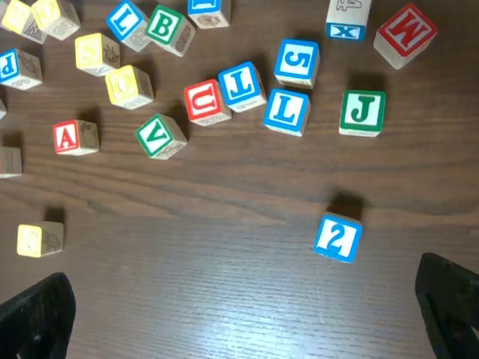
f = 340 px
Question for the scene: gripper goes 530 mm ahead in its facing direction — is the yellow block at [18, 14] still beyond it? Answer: no
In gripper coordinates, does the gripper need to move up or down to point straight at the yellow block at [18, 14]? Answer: up
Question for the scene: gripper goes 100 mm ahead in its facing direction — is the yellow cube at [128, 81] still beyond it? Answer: yes
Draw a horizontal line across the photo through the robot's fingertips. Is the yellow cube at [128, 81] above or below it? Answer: above
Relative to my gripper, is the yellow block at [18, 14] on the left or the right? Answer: left
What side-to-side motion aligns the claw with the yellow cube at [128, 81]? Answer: left: 3.8 in
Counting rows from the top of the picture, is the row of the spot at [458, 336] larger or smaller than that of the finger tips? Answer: larger
